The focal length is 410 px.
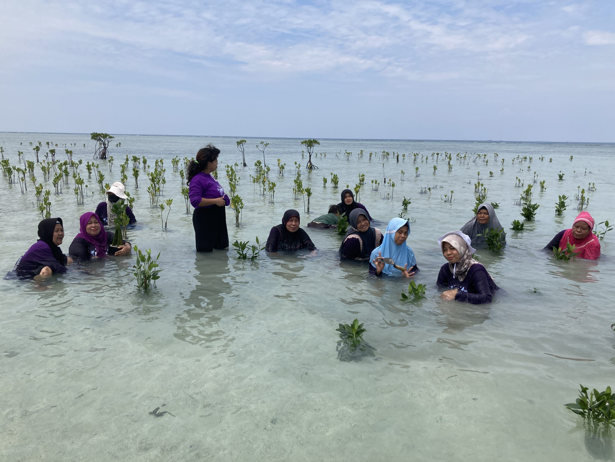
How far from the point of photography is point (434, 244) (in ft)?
25.1

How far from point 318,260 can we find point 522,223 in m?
4.93

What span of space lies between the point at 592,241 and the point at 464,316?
366cm

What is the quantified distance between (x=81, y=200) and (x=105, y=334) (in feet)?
28.7

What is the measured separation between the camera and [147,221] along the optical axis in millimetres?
9273

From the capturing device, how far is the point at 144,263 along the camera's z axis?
493cm

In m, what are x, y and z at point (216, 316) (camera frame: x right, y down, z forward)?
(-0.95, 0.89, 4.26)

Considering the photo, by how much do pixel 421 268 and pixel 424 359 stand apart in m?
2.89

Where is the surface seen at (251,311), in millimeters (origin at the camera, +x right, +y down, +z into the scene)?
(-611, 877, 4426)

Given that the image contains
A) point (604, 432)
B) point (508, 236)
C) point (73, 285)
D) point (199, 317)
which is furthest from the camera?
point (508, 236)

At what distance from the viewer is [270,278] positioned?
5605mm

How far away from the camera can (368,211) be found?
437 inches

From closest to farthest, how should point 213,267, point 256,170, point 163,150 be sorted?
point 213,267, point 256,170, point 163,150

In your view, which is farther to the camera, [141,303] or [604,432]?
[141,303]

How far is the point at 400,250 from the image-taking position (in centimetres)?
547

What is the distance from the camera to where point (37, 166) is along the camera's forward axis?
20.1 m

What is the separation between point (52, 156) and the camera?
2017cm

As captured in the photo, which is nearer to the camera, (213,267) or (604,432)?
(604,432)

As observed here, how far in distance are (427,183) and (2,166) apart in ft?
52.4

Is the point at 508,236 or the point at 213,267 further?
the point at 508,236

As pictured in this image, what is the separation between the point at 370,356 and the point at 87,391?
2182 mm

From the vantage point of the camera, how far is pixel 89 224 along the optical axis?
599cm

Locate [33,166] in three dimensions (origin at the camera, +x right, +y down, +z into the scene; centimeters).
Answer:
(-1038, -243, 1545)
